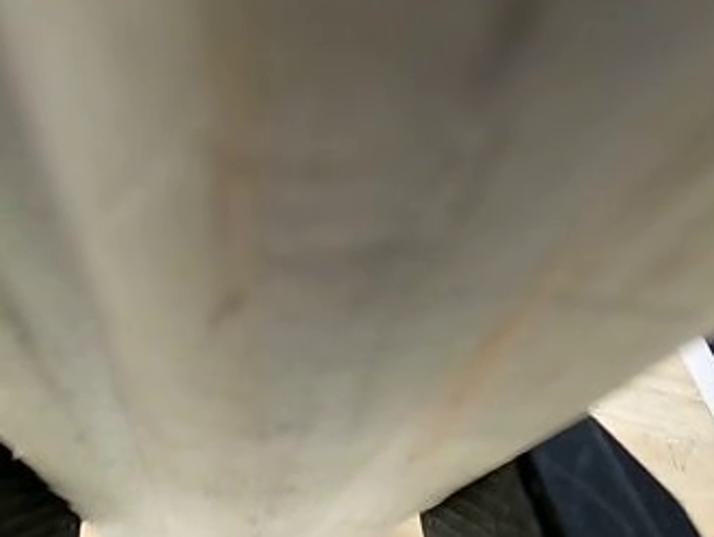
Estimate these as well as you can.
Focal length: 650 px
Tell me how far into the scene the spot at <377, 384> sits, measured from the camera. [cm] Roughly is fine. Just the number.
5
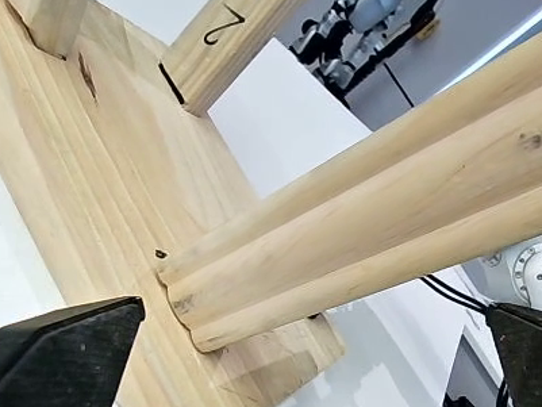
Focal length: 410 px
Tell me how far into the scene the spot at <312, 210> sits, measured from the camera. [cm] Roughly is fine. Just the number.
12
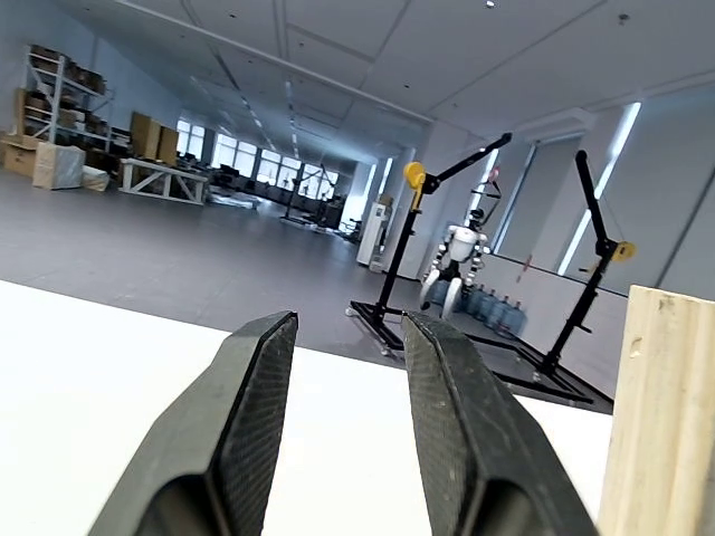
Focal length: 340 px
Tell me how far into the scene the spot at <92, 403> sits, measured from the camera. [cm] Roughly is fine. Just the number.
30
